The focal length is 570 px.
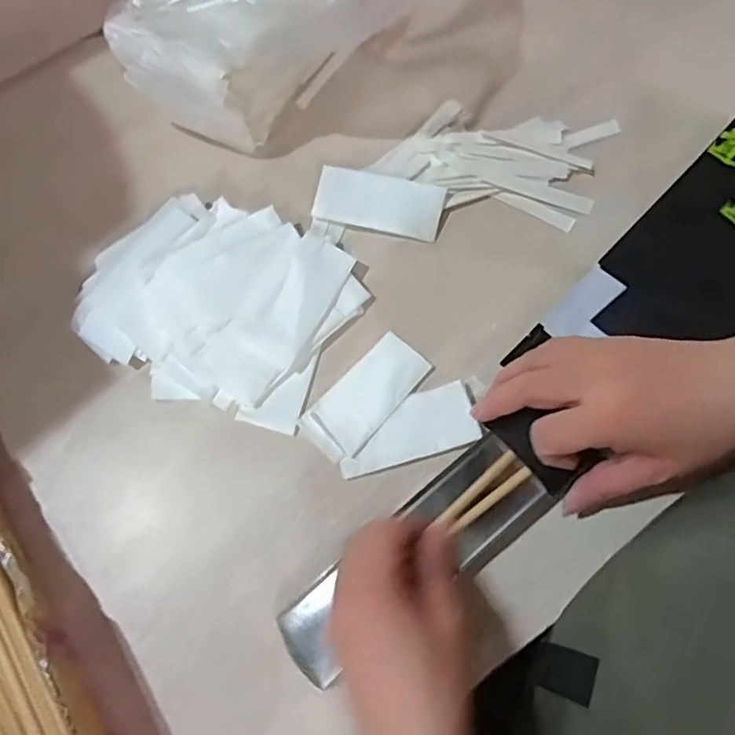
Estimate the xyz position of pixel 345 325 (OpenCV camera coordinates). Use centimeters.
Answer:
(-1.6, -3.1, 42.2)

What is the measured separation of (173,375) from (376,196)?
0.20 meters

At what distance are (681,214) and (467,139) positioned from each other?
0.17 m

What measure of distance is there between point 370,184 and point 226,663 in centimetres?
35.1

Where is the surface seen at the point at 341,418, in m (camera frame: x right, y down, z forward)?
(-0.018, 0.036, 0.398)

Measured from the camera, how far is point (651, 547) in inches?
13.15

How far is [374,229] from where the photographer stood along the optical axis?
1.452 feet

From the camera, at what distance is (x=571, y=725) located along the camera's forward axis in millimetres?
306

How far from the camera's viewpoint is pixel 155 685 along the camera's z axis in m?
0.36

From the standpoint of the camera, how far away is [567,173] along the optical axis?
1.448ft

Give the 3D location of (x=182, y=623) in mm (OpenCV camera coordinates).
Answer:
(-120, 166, 370)

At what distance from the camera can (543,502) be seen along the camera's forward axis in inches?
13.90

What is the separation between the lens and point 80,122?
0.49 m

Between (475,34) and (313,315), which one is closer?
(313,315)

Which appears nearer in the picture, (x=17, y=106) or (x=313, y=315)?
(x=313, y=315)

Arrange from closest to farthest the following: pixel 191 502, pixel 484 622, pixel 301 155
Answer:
pixel 484 622, pixel 191 502, pixel 301 155

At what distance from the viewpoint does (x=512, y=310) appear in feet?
1.41

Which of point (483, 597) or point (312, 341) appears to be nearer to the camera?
point (483, 597)

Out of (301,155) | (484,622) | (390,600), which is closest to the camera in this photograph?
(390,600)

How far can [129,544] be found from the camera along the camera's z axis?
391mm

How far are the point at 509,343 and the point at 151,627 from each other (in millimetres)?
314

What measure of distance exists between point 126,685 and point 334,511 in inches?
7.03

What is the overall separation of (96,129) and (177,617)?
15.81 inches
